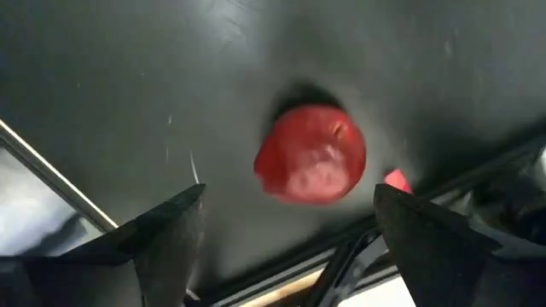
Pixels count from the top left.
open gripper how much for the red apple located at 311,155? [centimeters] Something like 8.1 centimeters.
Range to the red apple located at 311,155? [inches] Somewhere near 7.6 inches.
